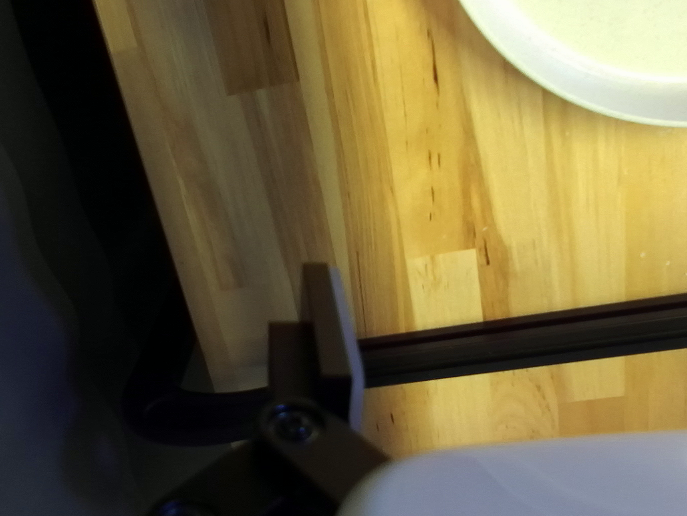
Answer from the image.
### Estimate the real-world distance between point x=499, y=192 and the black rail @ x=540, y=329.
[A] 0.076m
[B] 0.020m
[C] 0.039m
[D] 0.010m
[A] 0.076m

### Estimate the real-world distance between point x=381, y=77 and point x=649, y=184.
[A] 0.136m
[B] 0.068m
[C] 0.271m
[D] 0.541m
[A] 0.136m

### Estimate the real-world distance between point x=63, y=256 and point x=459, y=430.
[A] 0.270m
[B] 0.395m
[A] 0.270m

